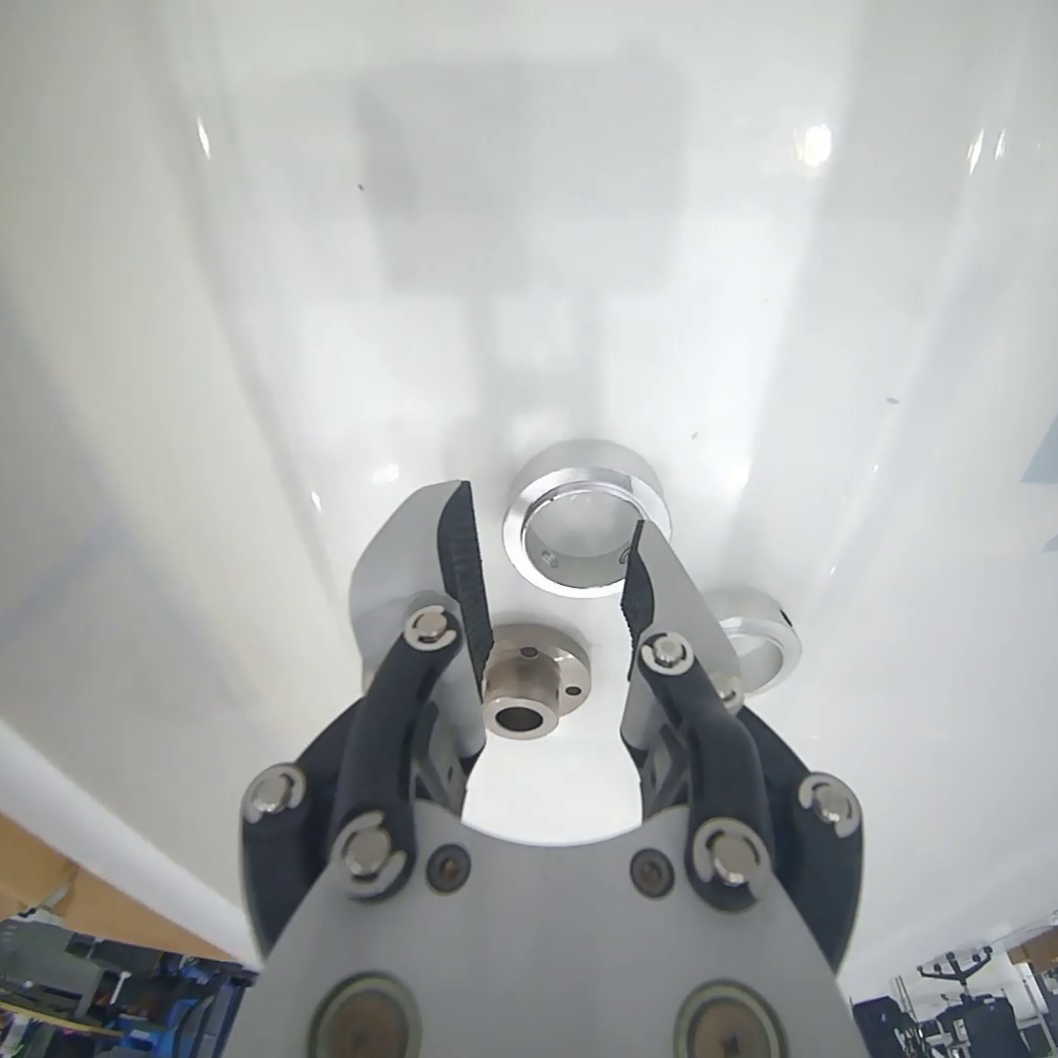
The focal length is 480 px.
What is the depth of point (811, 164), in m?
0.097
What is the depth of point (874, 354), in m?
0.120
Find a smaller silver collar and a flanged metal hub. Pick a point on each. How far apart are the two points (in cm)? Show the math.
Smaller silver collar: at (761, 651), depth ≈ 18.0 cm
Flanged metal hub: at (525, 693), depth ≈ 17.6 cm
Difference across the image ≈ 9.0 cm
Depth difference = 18.0 - 17.6 = 0.4 cm
Total distance = √(difference across the image² + depth difference²) = √(9.0² + 0.4²) = 9.0 cm
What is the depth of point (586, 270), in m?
0.112
